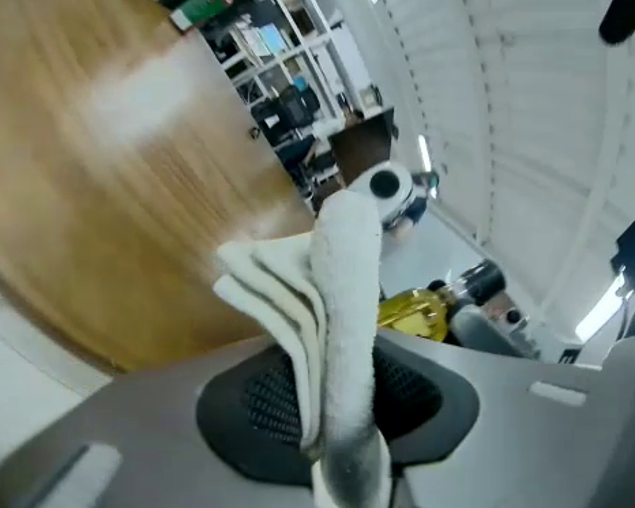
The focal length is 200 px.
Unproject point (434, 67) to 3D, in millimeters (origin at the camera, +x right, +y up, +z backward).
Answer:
(1628, 2630, -1941)

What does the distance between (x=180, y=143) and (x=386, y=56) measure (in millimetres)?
4305

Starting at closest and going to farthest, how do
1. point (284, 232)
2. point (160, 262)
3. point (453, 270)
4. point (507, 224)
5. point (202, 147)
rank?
point (160, 262), point (202, 147), point (284, 232), point (453, 270), point (507, 224)

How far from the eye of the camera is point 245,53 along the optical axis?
1.44m

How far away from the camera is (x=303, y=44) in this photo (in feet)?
6.53

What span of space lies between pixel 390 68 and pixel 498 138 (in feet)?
7.80

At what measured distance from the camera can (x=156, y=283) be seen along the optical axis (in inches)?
4.79

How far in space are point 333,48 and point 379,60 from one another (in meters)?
1.04

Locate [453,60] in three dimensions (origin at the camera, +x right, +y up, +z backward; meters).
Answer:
(1.664, 2.383, -1.569)

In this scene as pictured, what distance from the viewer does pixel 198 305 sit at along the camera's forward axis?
14.9 centimetres

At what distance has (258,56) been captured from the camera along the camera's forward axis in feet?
5.51

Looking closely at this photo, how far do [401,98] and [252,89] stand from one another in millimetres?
2710

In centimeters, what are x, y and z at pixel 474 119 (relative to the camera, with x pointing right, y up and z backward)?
(188.1, 158.7, -173.7)

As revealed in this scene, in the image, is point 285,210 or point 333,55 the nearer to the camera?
point 285,210

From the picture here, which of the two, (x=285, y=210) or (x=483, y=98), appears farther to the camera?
(x=483, y=98)

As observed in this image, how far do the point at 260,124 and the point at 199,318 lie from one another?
253.9cm

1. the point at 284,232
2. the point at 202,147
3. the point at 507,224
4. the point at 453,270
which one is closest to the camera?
the point at 202,147

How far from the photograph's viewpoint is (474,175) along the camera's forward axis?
8.378ft

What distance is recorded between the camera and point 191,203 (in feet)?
0.59

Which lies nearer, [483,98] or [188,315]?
[188,315]

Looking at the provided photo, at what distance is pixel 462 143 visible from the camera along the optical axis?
2.44 m

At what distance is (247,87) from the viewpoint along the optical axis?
8.013ft

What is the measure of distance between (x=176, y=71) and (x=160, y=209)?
24.0 cm
